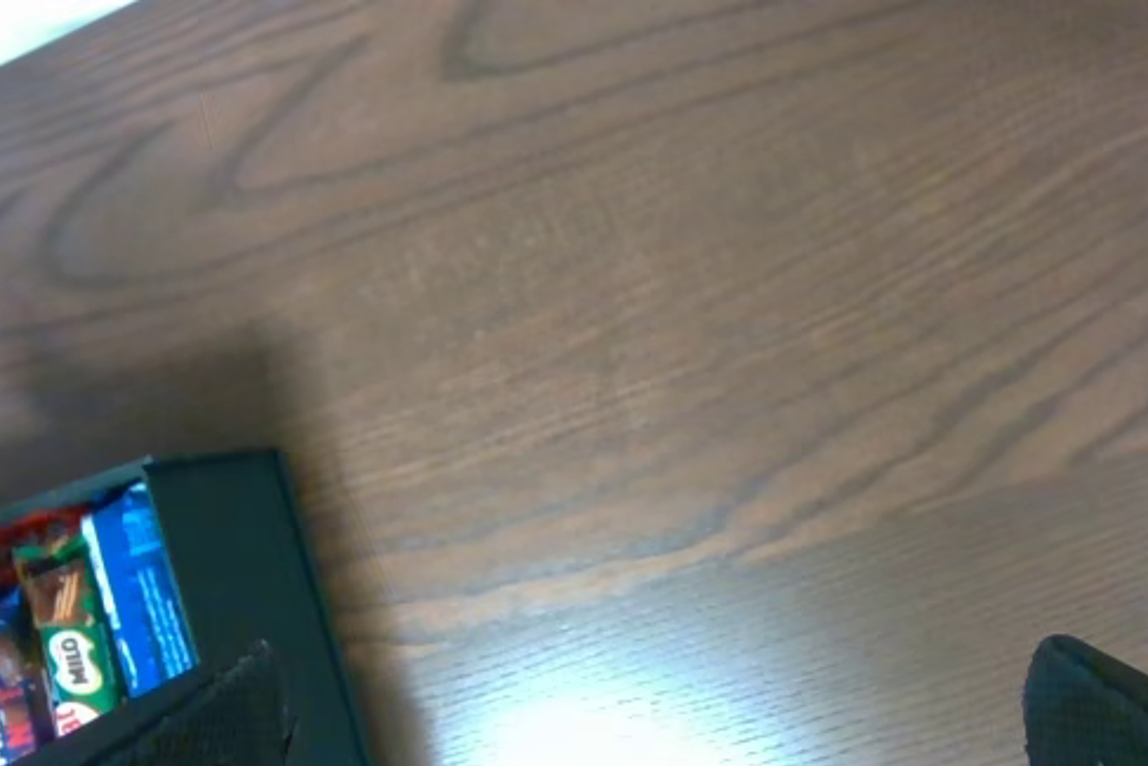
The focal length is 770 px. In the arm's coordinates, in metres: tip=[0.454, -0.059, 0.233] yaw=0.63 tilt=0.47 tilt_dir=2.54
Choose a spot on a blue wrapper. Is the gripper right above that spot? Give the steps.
Blue wrapper: at (140, 597)
Where the gripper would land: (738, 506)
Error right in the picture ≈ -0.235 m
Error up in the picture ≈ -0.037 m
Picture right, in the arm's axes = (cos(yaw), sin(yaw)) = (cos(0.63), sin(0.63)) = (0.808, 0.589)
Picture up, in the arm's axes = (-sin(yaw), cos(yaw)) = (-0.589, 0.808)
Move = error right * picture right + error up * picture up = -0.235 * (0.808, 0.589) + (-0.037) * (-0.589, 0.808) = (-0.168, -0.168) m
Goal = tip + move = (0.454, -0.059) + (-0.168, -0.168) = (0.286, -0.227) m
Length of the move = sqrt((-0.168)^2 + (-0.168)^2) = 0.238 m
Lined up (within 0.02 m)? 0.238 >= 0.02, so no
